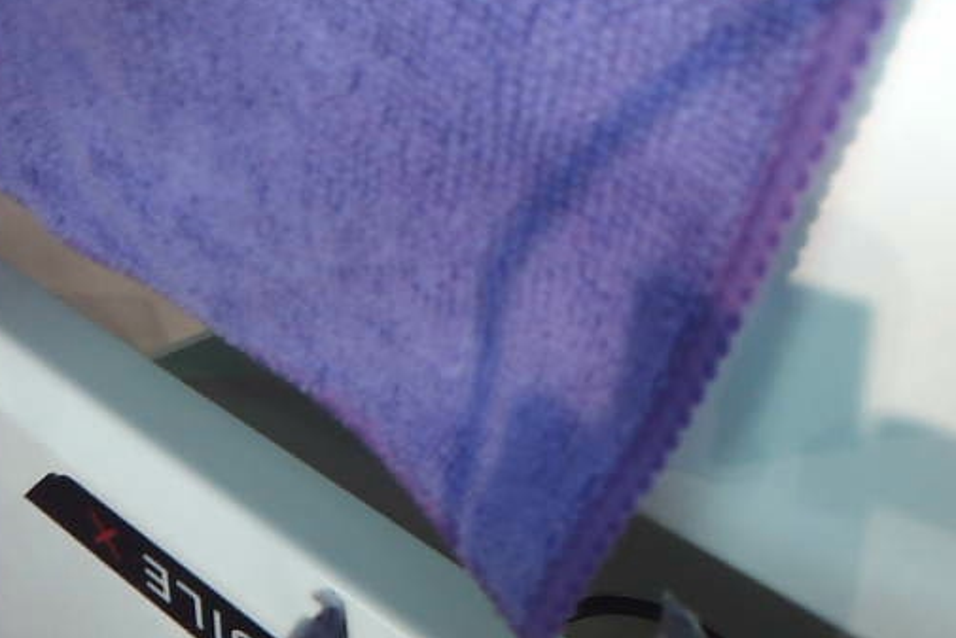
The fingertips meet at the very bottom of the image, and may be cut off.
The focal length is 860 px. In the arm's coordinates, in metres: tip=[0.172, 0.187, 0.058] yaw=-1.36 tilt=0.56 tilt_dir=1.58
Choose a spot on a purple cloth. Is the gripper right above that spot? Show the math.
Purple cloth: at (457, 110)
Where the gripper would land: (574, 537)
Gap right in the image ≈ -0.023 m
Gap up in the image ≈ 0.048 m
Image right, in the arm's axes = (cos(yaw), sin(yaw)) = (cos(-1.36), sin(-1.36)) = (0.209, -0.978)
Image up, in the arm's axes = (-sin(yaw), cos(yaw)) = (0.978, 0.209)
Move = gap right × image right + gap up × image up = -0.023 × (0.209, -0.978) + 0.048 × (0.978, 0.209) = (0.042, 0.033) m
New position = tip + move = (0.172, 0.187) + (0.042, 0.033) = (0.214, 0.220) m
Distance to move = √(0.042² + 0.033²) = 0.053 m
Lined up (within 0.02 m)? 0.053 ≥ 0.02, so no
